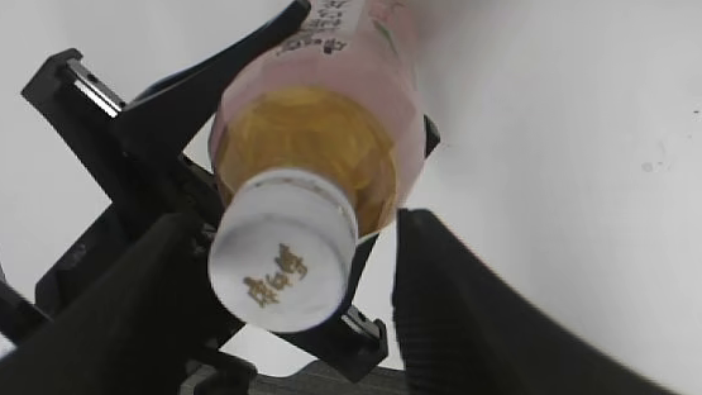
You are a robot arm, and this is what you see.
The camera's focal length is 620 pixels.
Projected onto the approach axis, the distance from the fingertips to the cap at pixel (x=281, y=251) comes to 0.009 metres.
